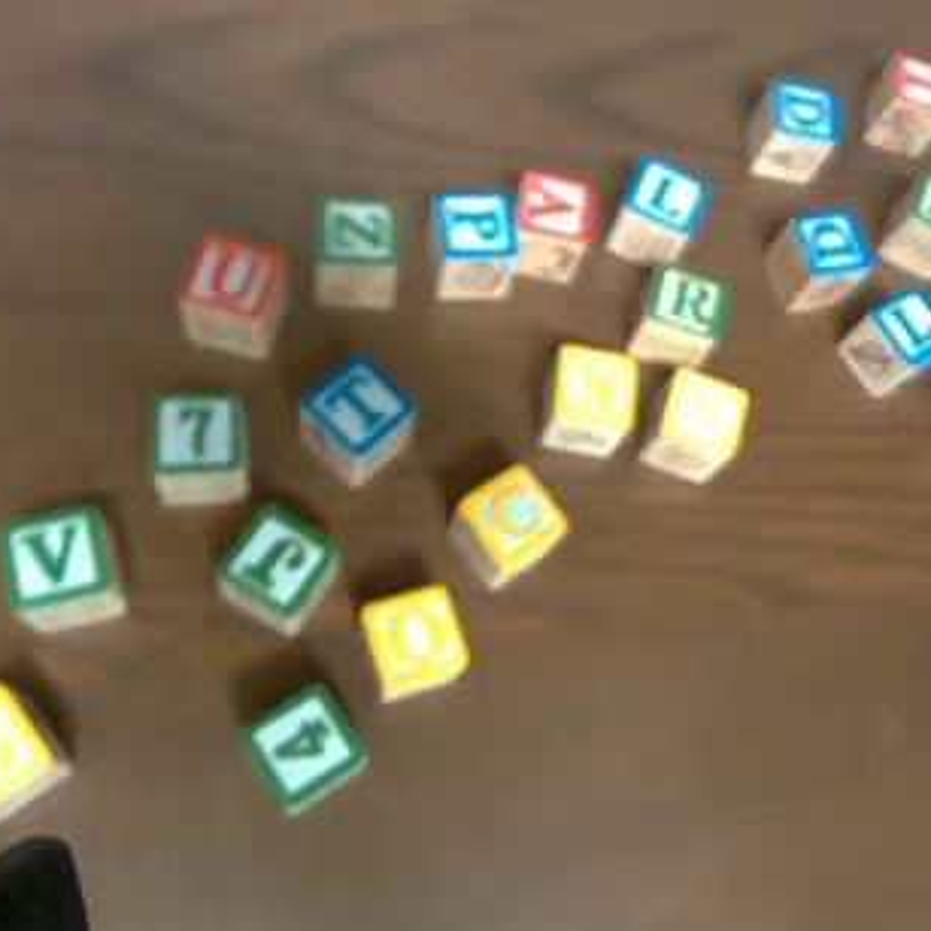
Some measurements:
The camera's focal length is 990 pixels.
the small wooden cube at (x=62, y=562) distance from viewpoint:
31.3 cm
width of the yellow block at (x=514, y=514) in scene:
3.0 cm
